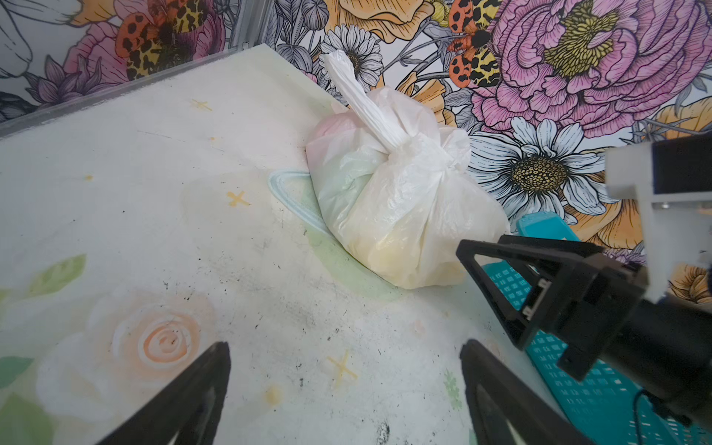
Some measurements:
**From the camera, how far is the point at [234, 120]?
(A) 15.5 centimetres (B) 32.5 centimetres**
(B)

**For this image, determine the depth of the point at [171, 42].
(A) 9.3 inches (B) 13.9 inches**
(B)

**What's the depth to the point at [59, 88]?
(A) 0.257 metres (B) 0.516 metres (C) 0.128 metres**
(A)

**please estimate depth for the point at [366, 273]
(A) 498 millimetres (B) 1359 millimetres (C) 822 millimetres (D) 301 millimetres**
(D)

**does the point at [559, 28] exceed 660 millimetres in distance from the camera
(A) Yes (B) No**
(B)

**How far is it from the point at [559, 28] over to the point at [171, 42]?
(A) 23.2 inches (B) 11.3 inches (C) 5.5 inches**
(A)

